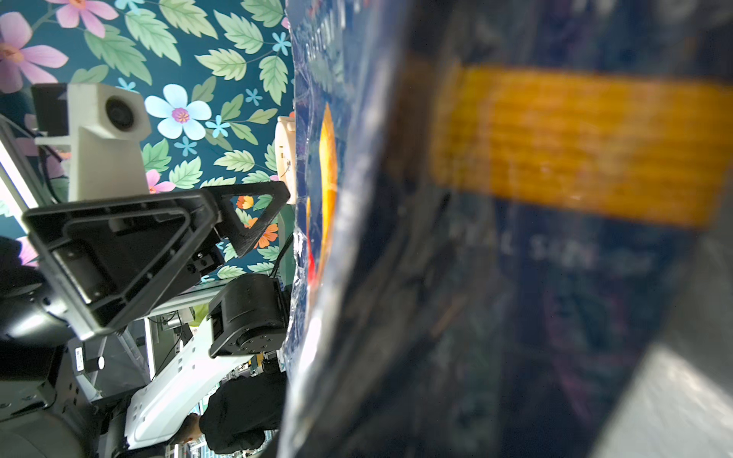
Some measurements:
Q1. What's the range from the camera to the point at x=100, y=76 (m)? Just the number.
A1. 0.381

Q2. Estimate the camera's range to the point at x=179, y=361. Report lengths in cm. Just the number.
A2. 31.1

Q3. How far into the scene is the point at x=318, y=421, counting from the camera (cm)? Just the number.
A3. 10.2

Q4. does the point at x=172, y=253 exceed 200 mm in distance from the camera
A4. No.

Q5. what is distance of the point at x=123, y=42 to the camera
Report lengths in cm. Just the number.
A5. 37.4

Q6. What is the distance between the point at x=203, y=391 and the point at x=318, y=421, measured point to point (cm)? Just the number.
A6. 30.6

